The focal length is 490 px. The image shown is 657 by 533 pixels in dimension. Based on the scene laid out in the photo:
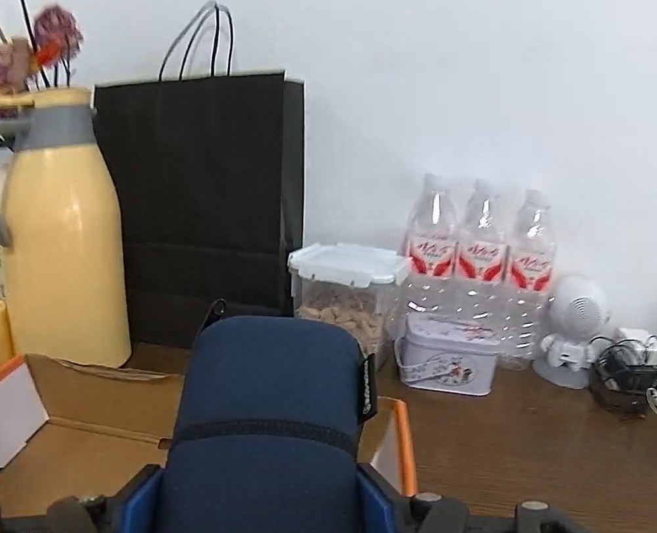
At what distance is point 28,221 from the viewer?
1.365 ft

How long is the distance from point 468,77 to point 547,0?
0.548 feet

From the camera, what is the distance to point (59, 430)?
1.224 feet

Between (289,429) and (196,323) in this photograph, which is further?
(196,323)

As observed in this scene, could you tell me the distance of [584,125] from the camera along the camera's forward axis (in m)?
0.558

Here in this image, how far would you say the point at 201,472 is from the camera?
11.5cm

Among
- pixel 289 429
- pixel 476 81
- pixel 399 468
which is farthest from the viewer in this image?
pixel 476 81

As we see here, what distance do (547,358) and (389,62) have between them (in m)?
0.425

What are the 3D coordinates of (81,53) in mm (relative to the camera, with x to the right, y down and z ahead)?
(-352, -342, 627)

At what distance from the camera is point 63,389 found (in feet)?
1.235

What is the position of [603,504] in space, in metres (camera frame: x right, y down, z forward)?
(0.251, 0.191, 0.344)

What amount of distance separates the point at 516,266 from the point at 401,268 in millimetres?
153

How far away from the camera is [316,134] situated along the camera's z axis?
0.617 m

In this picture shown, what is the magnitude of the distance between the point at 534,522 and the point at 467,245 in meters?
0.520

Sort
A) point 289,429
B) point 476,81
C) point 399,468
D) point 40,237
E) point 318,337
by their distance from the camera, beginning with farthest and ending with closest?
point 476,81, point 40,237, point 399,468, point 318,337, point 289,429

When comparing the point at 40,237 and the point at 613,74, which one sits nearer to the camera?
the point at 40,237

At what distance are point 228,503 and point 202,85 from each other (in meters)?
0.501

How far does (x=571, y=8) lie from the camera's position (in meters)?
0.523

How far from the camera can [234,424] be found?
0.416ft

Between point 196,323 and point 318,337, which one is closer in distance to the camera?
point 318,337

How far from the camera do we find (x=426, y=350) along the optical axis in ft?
1.699

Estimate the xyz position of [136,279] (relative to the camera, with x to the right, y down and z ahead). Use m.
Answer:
(-0.237, 0.012, 0.579)

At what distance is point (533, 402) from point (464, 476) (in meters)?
0.187
